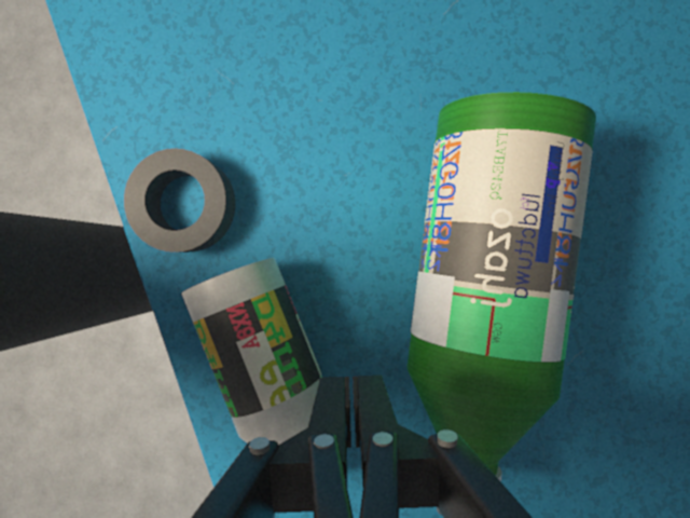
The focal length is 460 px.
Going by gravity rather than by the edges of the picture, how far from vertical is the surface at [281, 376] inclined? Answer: 62 deg
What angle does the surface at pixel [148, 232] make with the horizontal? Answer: 0 deg
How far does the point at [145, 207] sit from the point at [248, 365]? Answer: 0.102m
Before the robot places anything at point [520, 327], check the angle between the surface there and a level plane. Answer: 7 deg
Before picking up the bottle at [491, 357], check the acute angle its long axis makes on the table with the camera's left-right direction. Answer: 83 deg
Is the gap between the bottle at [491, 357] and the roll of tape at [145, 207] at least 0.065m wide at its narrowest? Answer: Yes
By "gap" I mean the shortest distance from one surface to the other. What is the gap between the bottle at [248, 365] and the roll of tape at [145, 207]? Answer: 0.021m
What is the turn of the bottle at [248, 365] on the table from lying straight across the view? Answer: 68 deg
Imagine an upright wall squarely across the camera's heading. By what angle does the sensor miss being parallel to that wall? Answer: 87 deg
